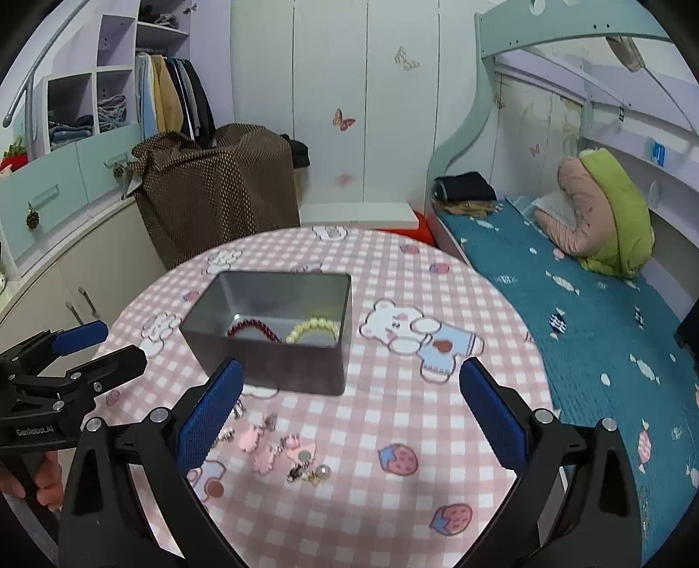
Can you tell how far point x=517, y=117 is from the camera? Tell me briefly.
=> Depth: 115.7 centimetres.
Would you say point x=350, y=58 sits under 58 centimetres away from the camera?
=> No.
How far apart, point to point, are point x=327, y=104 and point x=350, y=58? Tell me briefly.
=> Close to 30.5 centimetres.
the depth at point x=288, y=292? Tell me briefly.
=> About 27.6 centimetres from the camera.
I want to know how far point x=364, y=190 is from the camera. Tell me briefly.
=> It's 151.7 centimetres away.
